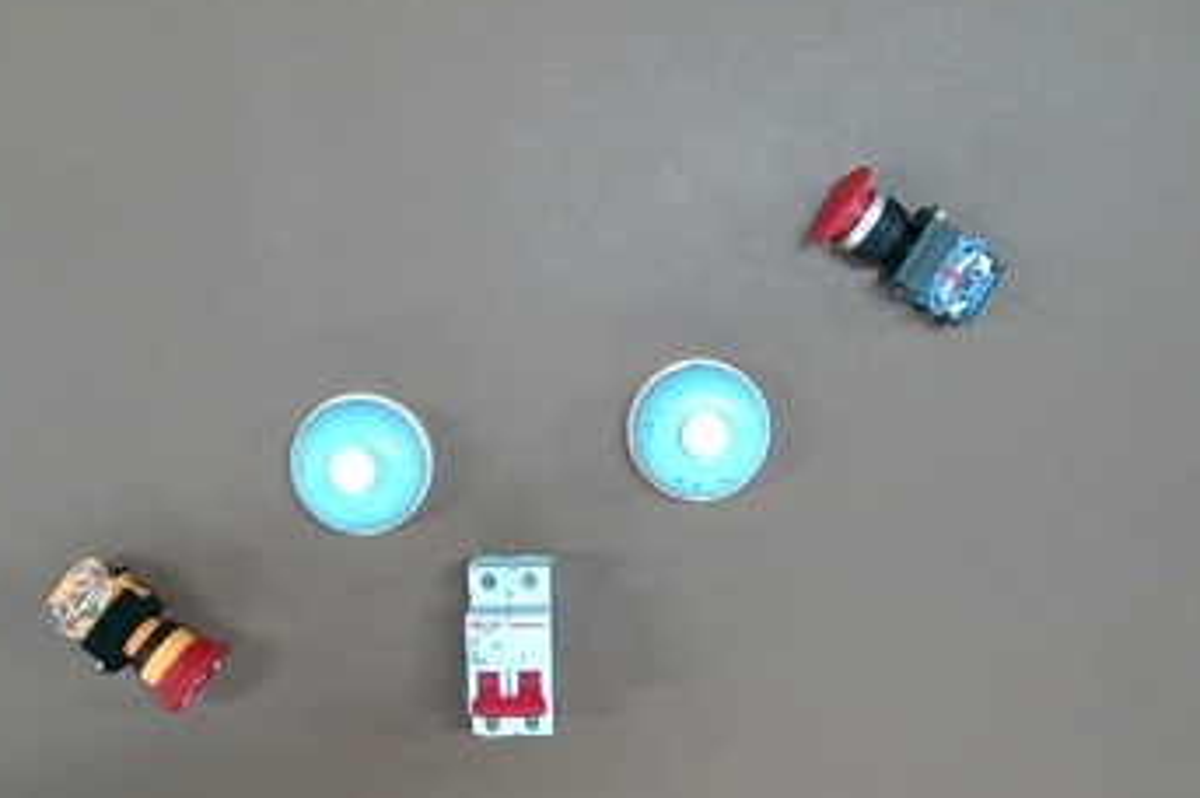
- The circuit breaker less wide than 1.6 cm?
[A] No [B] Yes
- [A]
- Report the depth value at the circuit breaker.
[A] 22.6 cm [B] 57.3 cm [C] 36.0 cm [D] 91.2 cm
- [B]
